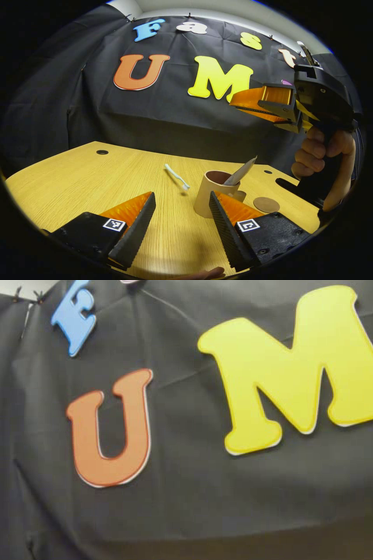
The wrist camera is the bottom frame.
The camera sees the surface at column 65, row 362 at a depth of 0.896 metres.
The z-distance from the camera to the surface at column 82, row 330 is 0.881 metres.
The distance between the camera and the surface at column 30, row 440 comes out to 0.879 metres.
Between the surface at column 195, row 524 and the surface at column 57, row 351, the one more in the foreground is the surface at column 195, row 524.
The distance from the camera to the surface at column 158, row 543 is 0.579 metres.
